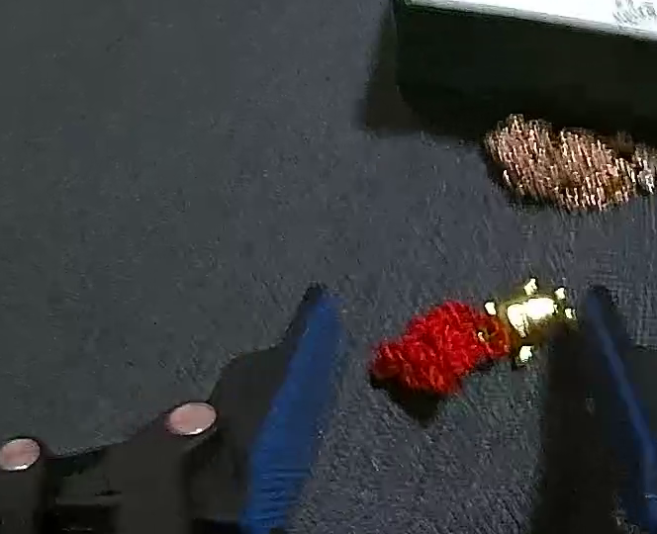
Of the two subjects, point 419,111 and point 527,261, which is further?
point 419,111

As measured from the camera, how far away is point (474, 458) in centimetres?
11.5

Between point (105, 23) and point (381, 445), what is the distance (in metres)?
0.162

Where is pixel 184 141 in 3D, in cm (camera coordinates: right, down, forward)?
(-4.0, -3.2, 16.1)

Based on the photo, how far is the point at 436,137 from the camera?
15.3 cm

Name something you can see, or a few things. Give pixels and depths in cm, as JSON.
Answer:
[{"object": "gold charm", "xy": [529, 315], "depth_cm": 12.2}]

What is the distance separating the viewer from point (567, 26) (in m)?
0.120

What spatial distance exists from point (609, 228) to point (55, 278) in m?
0.137

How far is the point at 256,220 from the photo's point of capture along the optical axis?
0.147 m

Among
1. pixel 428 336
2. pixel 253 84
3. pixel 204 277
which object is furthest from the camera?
pixel 253 84

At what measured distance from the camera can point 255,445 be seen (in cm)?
8.0

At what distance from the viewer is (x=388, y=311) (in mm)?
132

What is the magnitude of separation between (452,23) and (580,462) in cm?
10.0

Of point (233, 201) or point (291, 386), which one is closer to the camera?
point (291, 386)

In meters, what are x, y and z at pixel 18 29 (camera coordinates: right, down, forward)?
(-0.121, -0.080, 0.196)

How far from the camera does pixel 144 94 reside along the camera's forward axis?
0.561 ft

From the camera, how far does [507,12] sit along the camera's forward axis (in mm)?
123

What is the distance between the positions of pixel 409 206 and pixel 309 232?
0.081 ft
